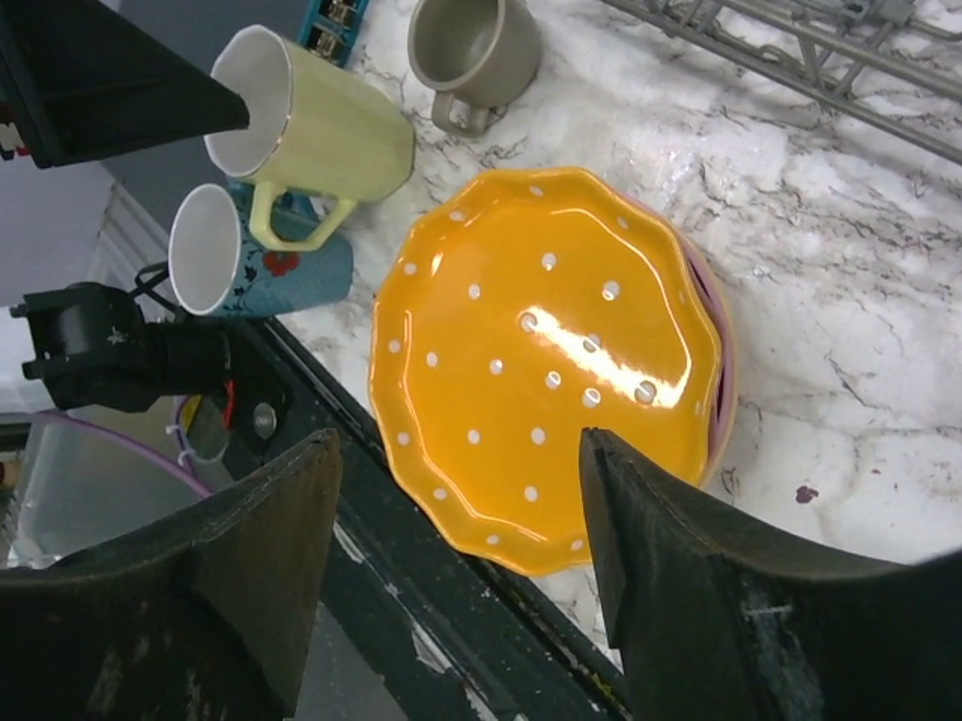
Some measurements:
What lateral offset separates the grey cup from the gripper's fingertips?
Left: 0.007 m.
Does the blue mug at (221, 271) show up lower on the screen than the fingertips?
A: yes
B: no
B
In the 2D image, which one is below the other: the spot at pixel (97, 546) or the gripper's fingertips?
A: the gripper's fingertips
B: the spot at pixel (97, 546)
B
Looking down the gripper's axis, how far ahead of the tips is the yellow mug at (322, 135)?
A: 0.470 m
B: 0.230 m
B
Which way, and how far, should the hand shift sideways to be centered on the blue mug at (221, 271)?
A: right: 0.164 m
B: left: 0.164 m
B
